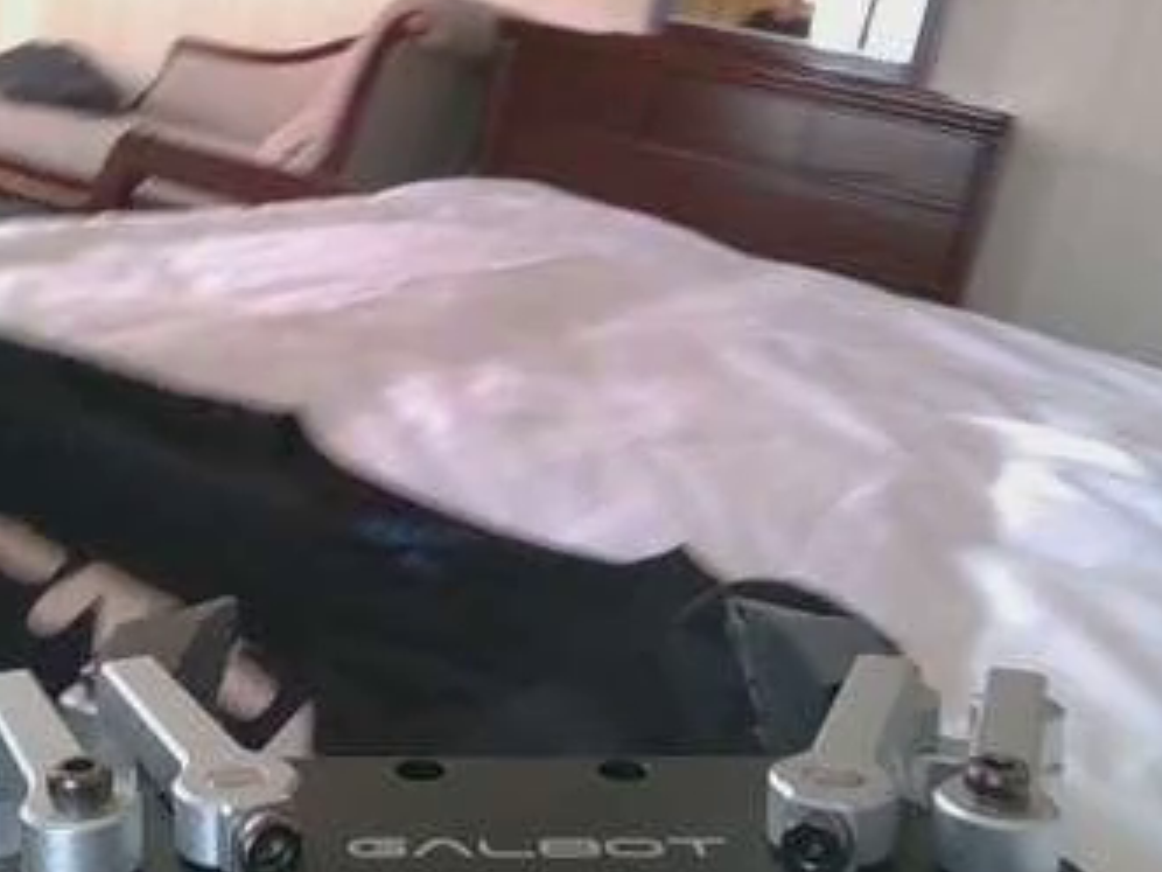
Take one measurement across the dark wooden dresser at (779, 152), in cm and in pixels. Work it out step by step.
Physical size ≈ 112.7 cm
Opposite edges: (501, 73), (986, 211)
Size in pixels = √((986 − 501)² + (211 − 73)²) = 504 px
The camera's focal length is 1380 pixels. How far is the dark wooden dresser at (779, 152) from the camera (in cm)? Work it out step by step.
Distance = focal length × physical size / size in pixels = 1380 × 112.7 / 504 = 308.6 cm
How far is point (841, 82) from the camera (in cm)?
296.4
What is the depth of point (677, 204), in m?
3.13
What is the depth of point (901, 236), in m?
2.93
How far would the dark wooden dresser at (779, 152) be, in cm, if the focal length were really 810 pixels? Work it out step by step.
Distance = focal length × physical size / size in pixels = 810 × 112.7 / 504 = 181.1 cm
